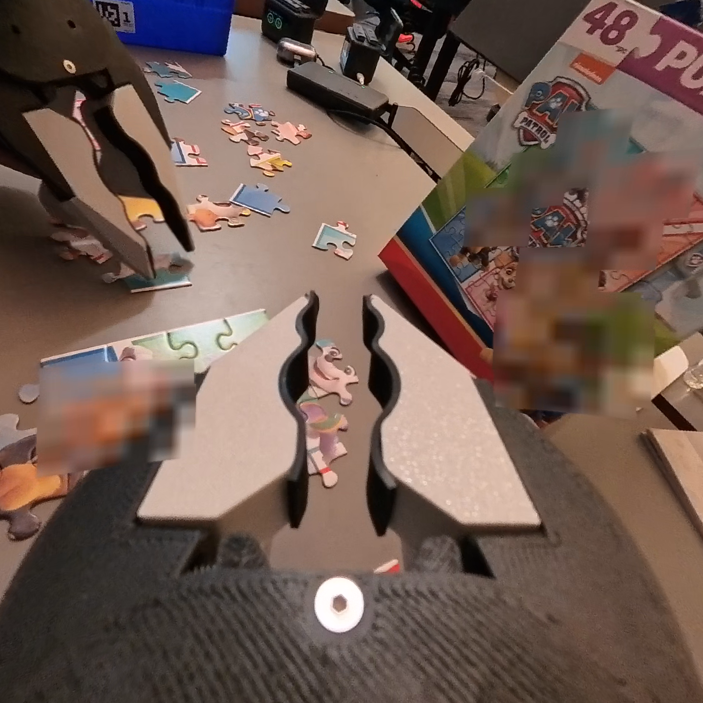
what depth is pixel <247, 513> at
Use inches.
I'd estimate 2.6 inches.
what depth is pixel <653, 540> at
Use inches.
I'd estimate 10.5 inches.
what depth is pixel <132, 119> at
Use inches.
I'd estimate 8.8 inches.
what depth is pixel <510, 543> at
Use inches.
I'd estimate 2.5 inches.
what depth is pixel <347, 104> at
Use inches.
I'd estimate 19.1 inches.
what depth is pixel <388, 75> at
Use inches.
I'd estimate 26.2 inches.
